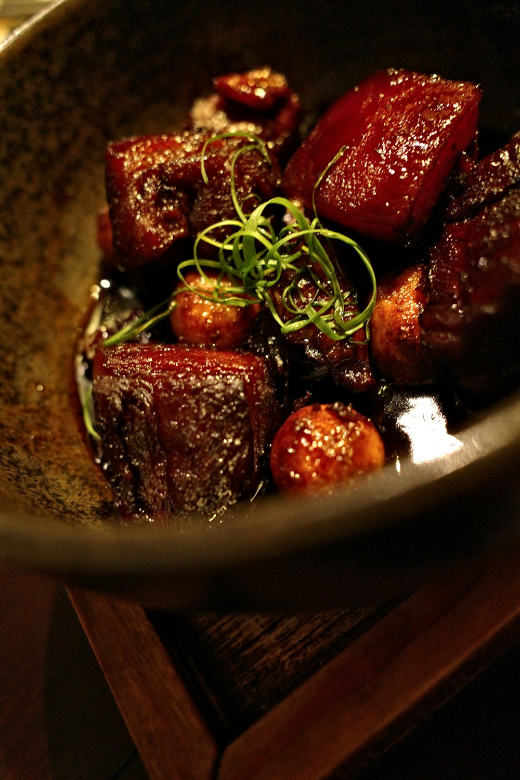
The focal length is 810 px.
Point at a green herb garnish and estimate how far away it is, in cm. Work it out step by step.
Pixel: (268, 264)
Opposite edges: (182, 262), (373, 276)
Apparent span = sqrt((373 - 182)^2 + (276 - 262)^2) = 192 px
True span ≈ 5.0 cm
Depth = focal length * true span / apparent span = 810 * 5.0 / 192 = 21.1 cm
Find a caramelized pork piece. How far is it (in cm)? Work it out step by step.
Pixel: (385, 152)
Opposite edges: (316, 208), (474, 85)
Apparent span = sqrt((474 - 316)^2 + (208 - 85)^2) = 200 px
True span ≈ 5.0 cm
Depth = focal length * true span / apparent span = 810 * 5.0 / 200 = 20.2 cm
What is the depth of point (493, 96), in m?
0.23
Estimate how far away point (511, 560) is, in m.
0.18
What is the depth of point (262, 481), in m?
0.20
